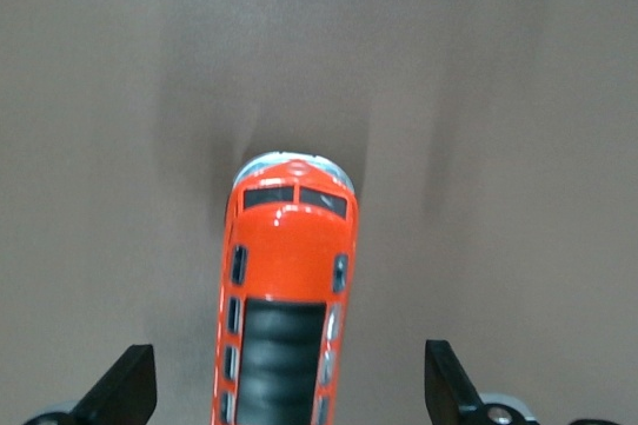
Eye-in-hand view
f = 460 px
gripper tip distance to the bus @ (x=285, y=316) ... 19 mm
